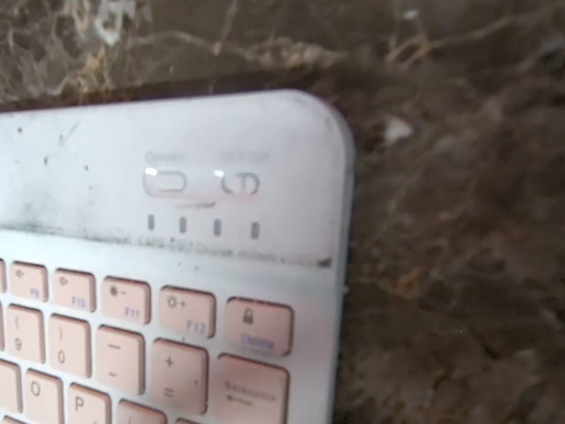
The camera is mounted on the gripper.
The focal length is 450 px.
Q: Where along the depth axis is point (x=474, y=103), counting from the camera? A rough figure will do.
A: Around 8 centimetres.
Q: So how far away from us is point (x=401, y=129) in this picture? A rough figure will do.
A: I'd estimate 9 centimetres.
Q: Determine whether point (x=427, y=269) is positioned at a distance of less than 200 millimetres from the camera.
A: Yes.
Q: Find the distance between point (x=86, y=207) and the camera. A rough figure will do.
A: Looks like 10 centimetres.
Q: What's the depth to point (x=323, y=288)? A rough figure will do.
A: Estimated at 8 centimetres.
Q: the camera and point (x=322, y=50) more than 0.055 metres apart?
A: Yes.
